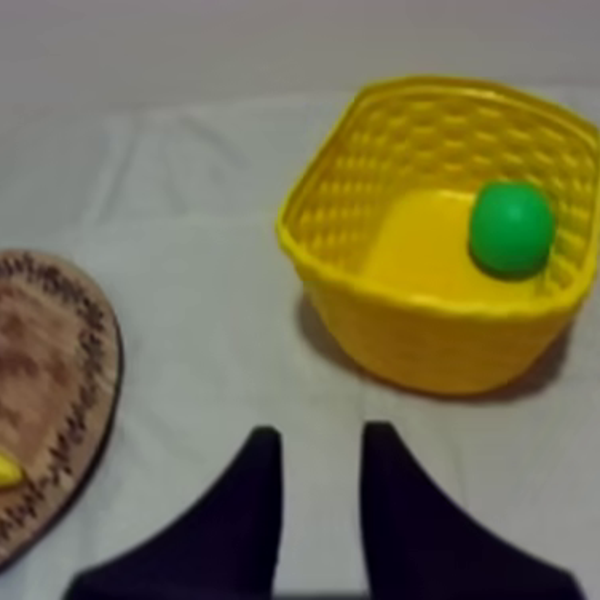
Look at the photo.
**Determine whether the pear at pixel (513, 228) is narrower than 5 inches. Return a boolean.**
True

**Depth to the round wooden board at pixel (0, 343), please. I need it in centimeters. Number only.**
43.1

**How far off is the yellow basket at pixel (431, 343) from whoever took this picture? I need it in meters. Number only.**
0.326

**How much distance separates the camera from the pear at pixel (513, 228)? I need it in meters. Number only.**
0.408

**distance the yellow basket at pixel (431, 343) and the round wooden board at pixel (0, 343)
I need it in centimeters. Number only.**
33.2

